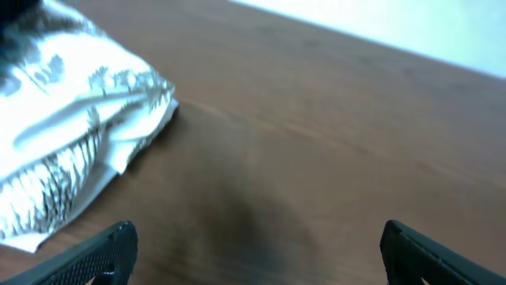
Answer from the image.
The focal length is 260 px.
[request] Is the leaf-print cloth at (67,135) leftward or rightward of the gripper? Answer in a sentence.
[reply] I'm going with left.
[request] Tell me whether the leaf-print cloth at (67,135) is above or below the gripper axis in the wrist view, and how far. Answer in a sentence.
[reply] It's 1.1cm up.
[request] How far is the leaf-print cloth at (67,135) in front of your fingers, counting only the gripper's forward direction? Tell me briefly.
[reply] About 6.3cm along the axis.
